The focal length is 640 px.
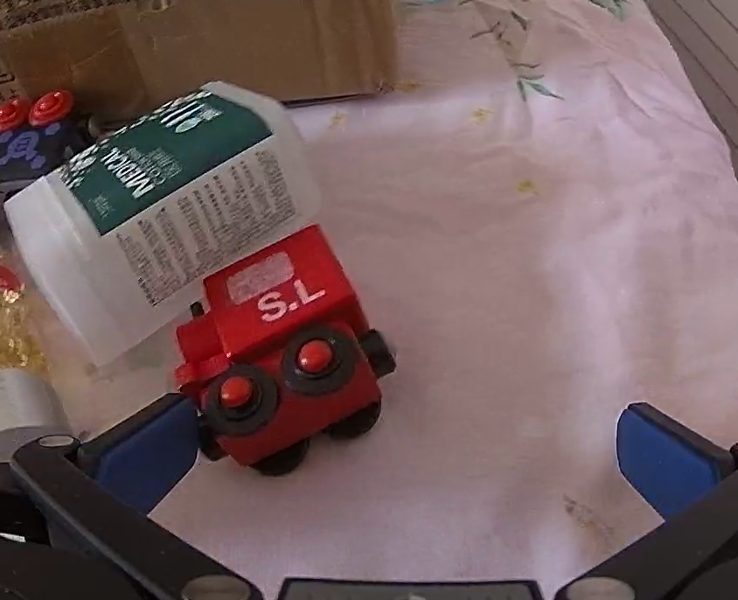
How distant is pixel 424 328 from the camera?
0.614 feet

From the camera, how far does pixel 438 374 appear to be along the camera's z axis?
0.18 metres

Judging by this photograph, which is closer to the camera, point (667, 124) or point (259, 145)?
point (259, 145)

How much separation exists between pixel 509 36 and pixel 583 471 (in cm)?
19.0

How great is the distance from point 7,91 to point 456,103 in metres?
0.18

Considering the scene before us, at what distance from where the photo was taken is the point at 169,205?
6.43 inches

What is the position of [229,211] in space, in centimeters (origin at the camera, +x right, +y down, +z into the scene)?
(-3.8, -2.4, 17.3)

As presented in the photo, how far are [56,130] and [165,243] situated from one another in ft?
0.30

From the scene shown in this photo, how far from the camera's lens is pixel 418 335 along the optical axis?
0.612 ft

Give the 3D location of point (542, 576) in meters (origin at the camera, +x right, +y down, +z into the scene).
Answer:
(0.041, 0.068, 0.145)

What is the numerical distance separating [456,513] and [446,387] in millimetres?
36

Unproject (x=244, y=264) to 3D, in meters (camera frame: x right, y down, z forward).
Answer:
(-0.034, -0.009, 0.174)

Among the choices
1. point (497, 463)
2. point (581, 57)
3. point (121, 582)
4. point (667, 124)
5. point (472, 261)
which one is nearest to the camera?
point (121, 582)

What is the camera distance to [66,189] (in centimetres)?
15.6

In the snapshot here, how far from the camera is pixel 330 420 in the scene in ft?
0.51

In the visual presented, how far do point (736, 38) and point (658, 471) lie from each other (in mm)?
386

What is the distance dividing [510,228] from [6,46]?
7.97 inches

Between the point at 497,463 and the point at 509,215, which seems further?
the point at 509,215

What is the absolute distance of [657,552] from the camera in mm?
63

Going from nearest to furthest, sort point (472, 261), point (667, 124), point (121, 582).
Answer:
point (121, 582) → point (472, 261) → point (667, 124)

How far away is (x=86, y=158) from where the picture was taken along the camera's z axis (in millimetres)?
174

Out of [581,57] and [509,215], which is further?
[581,57]

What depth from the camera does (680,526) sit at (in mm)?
67
